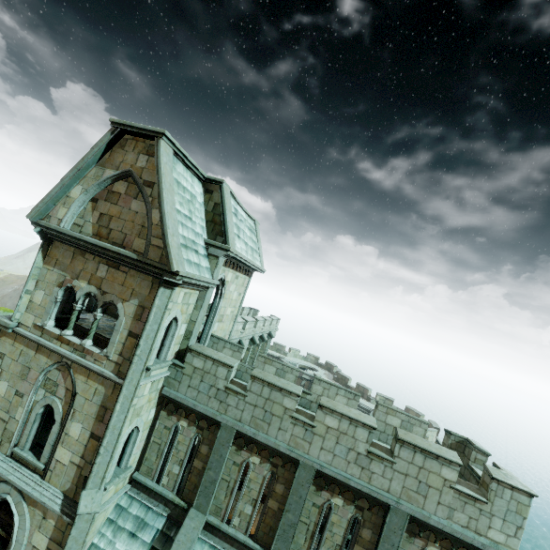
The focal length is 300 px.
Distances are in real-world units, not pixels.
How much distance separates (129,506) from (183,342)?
6.60m

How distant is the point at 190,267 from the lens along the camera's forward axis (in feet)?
36.0

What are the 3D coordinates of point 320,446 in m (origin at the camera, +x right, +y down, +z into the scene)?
(1.61, 6.15, 10.93)

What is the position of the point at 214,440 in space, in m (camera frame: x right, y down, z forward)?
(-2.42, 6.54, 11.86)

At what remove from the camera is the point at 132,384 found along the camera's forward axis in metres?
10.1

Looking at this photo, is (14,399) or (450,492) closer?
(450,492)

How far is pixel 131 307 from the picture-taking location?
10.5 metres

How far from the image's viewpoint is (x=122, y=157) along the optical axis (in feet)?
36.1

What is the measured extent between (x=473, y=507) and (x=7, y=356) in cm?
1724

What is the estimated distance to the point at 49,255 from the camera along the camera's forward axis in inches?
452

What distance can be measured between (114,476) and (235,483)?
447 cm

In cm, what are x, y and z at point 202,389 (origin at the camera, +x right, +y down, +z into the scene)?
(-295, 457, 1200)

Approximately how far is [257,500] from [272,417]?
10.2 feet

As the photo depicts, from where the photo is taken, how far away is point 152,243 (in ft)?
33.8

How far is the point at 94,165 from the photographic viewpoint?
440 inches

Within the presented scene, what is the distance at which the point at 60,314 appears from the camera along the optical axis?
12.9 m

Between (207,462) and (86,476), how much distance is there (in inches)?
161

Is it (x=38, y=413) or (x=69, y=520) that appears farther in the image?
(x=38, y=413)

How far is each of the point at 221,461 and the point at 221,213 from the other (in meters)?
10.1

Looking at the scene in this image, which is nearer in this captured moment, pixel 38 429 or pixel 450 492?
pixel 450 492

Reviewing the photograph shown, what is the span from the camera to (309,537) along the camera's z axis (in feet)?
35.5
